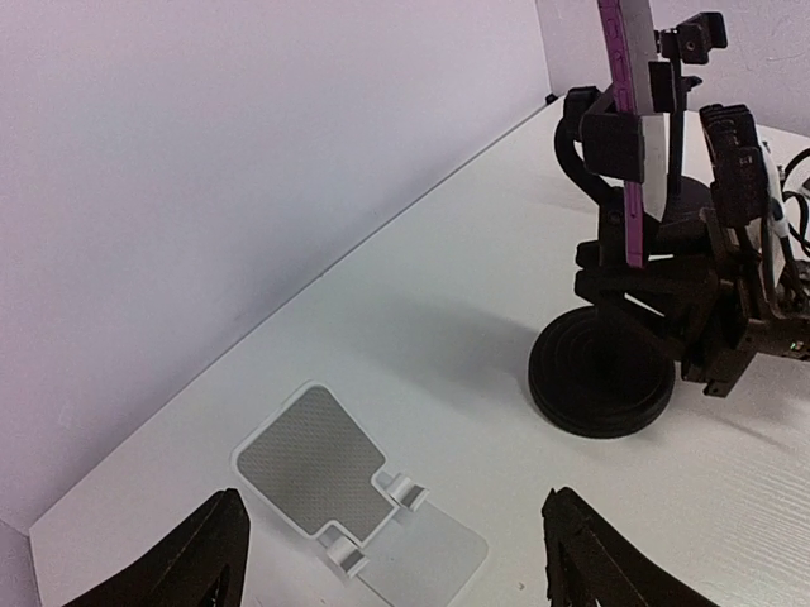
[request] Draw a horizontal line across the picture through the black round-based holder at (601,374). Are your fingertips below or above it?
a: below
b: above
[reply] a
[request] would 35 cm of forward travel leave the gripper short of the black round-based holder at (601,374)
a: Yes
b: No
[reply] b
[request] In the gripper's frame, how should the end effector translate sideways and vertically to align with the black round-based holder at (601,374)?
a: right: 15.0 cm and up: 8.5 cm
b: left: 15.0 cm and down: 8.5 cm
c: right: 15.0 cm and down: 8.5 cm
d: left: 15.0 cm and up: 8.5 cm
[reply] c
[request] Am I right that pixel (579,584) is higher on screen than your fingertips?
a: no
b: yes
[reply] a
